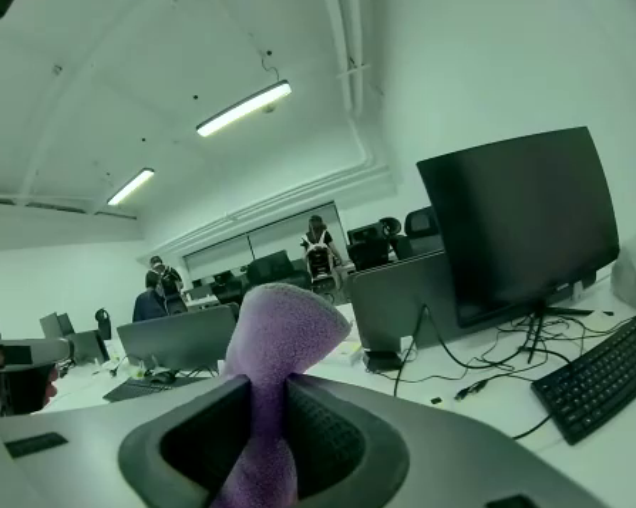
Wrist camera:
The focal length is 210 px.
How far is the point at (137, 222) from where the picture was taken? Approx. 403 centimeters
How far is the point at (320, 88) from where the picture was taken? Approx. 273 centimeters
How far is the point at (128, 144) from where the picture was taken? Approx. 224 centimeters
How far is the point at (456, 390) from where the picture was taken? Approx. 38 centimeters
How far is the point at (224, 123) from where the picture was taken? Approx. 214 centimeters
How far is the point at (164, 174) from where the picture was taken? Approx. 326 centimeters
